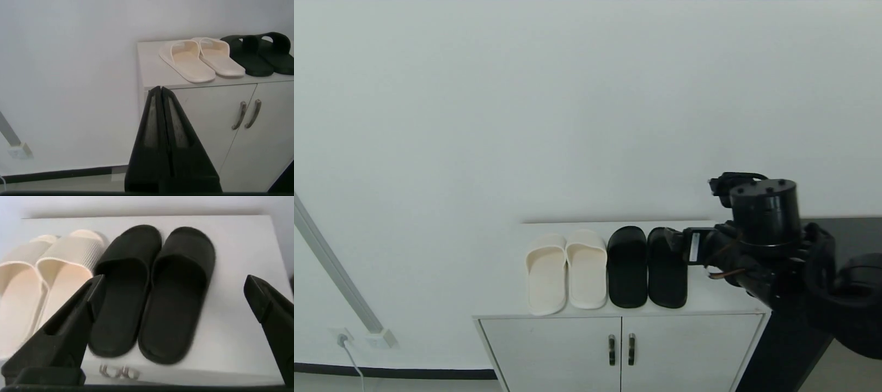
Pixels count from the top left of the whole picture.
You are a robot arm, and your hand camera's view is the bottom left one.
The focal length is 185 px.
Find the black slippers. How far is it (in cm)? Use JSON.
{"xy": [153, 290], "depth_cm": 30.5}
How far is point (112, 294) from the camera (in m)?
0.31
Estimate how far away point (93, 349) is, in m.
0.28
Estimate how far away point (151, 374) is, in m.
0.26
